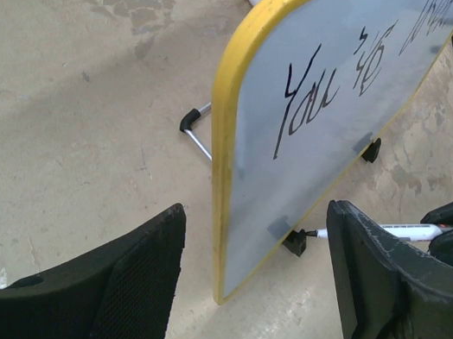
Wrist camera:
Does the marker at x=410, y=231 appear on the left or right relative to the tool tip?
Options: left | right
right
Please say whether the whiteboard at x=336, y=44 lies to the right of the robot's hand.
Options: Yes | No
Yes
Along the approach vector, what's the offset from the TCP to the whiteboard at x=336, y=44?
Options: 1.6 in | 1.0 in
1.6 in
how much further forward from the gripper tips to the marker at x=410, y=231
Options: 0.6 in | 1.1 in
1.1 in
